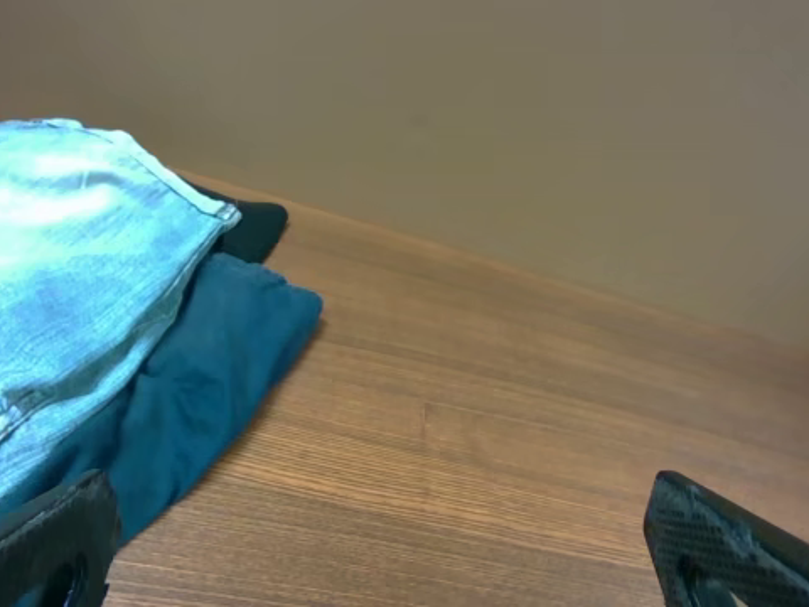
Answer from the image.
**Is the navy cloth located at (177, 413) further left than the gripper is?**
yes

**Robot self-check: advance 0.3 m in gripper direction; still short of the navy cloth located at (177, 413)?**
no

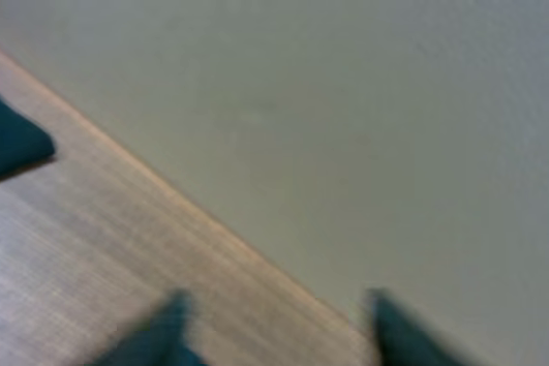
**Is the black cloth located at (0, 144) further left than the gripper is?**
yes

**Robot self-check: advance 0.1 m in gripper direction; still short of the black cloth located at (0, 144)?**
yes

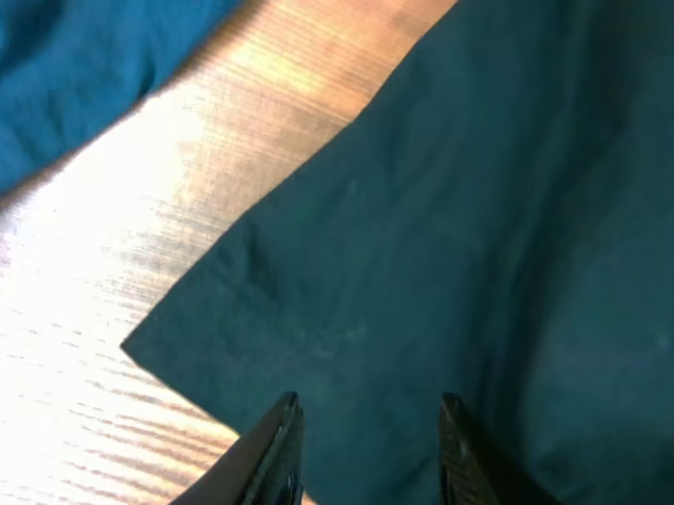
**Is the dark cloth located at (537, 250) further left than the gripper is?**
no

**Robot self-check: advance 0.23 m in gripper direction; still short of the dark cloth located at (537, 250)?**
no

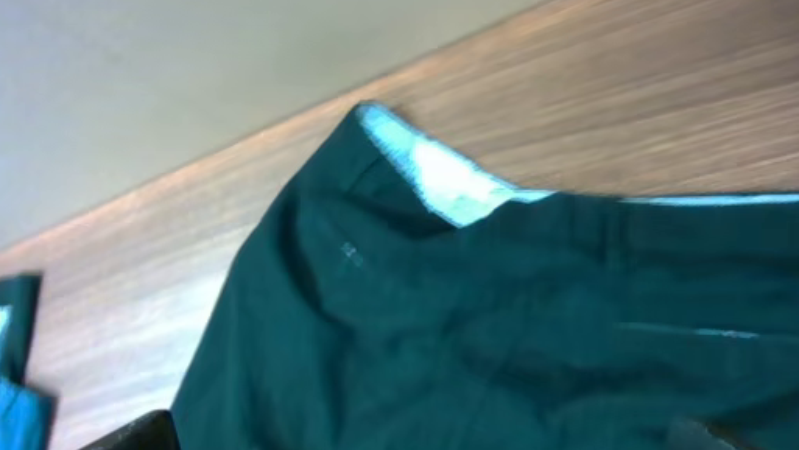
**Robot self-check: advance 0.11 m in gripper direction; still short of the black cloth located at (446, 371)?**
yes

